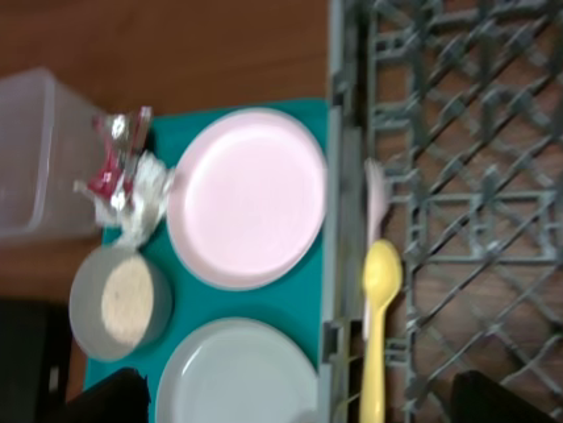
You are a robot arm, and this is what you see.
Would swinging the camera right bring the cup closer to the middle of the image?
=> no
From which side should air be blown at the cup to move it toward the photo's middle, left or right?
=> left
